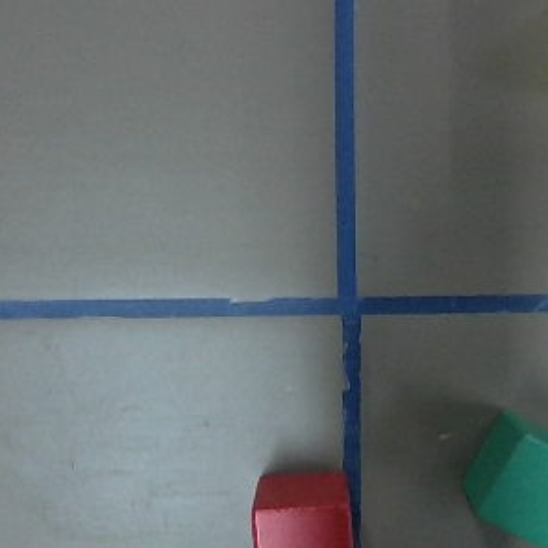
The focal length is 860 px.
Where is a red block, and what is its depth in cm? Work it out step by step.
Position in the image: (302, 526)
Edge pixels: (255, 538), (351, 531)
Apparent span = √((351 - 255)² + (538 - 531)²) = 96 px
Physical span ≈ 4.7 cm
Distance from the camera = focal length · physical span / apparent span = 860 · 4.7 / 96 = 42.1 cm
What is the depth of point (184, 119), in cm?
43.4
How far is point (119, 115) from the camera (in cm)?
43.3
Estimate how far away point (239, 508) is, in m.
0.475
